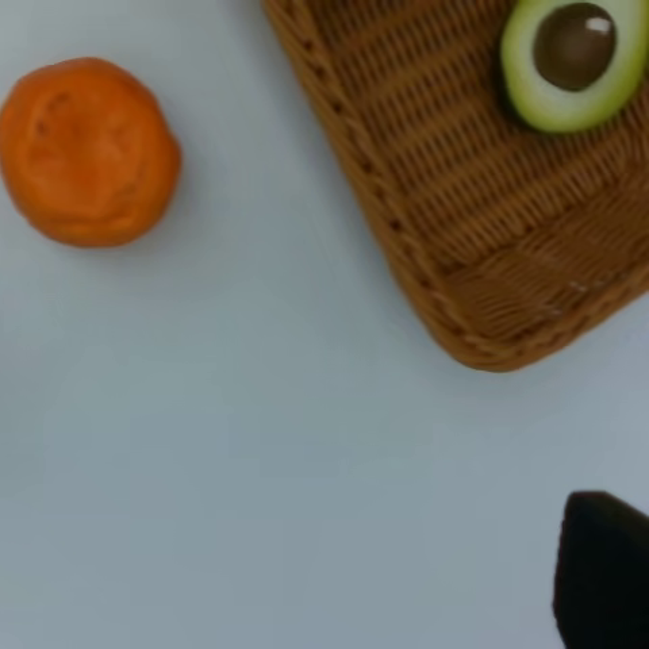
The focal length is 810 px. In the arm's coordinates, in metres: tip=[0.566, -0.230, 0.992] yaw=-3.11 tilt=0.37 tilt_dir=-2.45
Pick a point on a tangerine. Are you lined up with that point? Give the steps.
Tangerine: pixel (88, 150)
Going straight down, the gripper lands at: (56, 312)
Offset right in the picture ~ 0.009 m
Offset up in the picture ~ 0.066 m
Picture right, in the arm's axes = (cos(yaw), sin(yaw)) = (cos(-3.11), sin(-3.11)) = (-1.000, -0.032)
Picture up, in the arm's axes = (-sin(yaw), cos(yaw)) = (0.032, -1.000)
Move = offset right * picture right + offset up * picture up = 0.009 * (-1.000, -0.032) + 0.066 * (0.032, -1.000) = (-0.007, -0.066) m
New position = tip + move = (0.566, -0.230) + (-0.007, -0.066) = (0.559, -0.296) m
Distance to move = sqrt((-0.007)**2 + (-0.066)**2) = 0.066 m
Lined up (within 0.02 m)? 0.066 >= 0.02, so no
